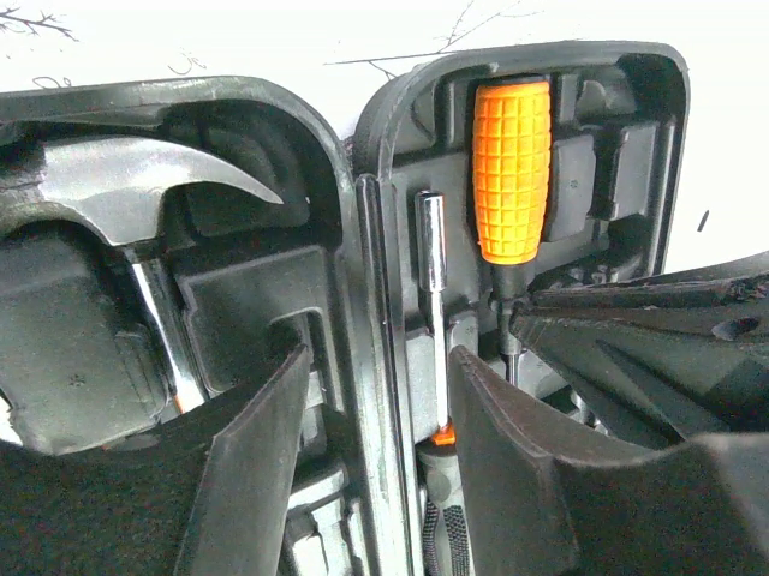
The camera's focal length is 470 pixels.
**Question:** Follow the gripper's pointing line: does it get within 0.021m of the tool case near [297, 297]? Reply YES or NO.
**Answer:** NO

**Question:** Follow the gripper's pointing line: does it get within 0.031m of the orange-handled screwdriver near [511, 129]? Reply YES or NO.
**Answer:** NO

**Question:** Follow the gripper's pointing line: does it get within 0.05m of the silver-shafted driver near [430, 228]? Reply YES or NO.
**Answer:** YES

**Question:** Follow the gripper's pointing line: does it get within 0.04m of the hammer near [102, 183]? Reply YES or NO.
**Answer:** NO

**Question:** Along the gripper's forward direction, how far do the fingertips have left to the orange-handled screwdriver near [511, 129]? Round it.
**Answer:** 6cm or so.

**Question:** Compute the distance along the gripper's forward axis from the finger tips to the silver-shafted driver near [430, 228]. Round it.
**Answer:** About 3cm along the axis.

